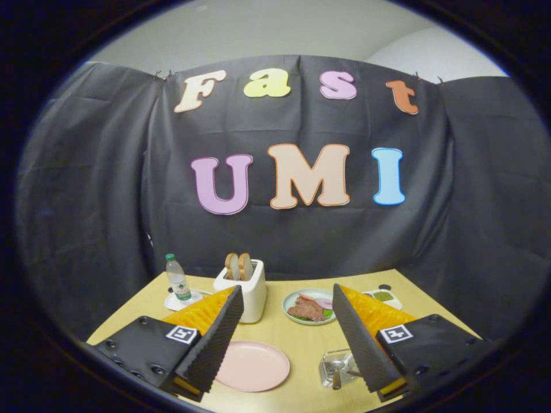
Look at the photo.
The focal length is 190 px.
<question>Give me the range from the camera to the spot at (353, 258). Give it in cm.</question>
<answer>around 80.3 cm</answer>
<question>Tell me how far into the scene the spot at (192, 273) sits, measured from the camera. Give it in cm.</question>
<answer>around 87.5 cm</answer>
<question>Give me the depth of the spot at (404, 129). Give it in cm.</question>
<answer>around 69.9 cm</answer>
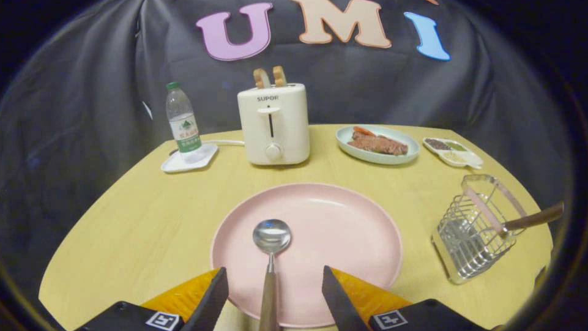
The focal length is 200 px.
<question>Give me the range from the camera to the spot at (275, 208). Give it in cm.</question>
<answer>around 27.4 cm</answer>
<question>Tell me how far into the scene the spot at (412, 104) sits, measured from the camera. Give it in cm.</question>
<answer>around 66.5 cm</answer>
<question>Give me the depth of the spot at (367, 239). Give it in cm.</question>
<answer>around 21.4 cm</answer>
